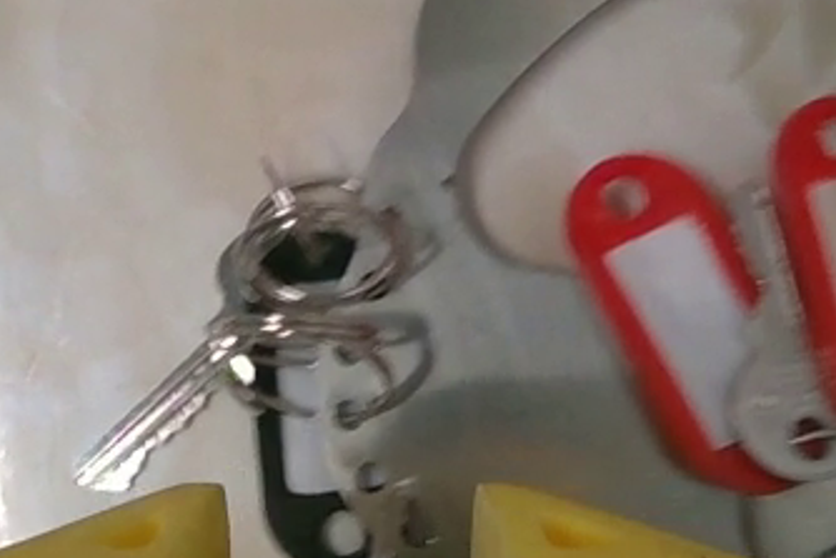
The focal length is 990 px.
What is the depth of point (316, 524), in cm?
14.0
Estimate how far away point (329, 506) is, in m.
0.14
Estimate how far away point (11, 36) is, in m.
0.17
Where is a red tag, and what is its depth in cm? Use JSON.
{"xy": [659, 261], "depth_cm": 13.8}
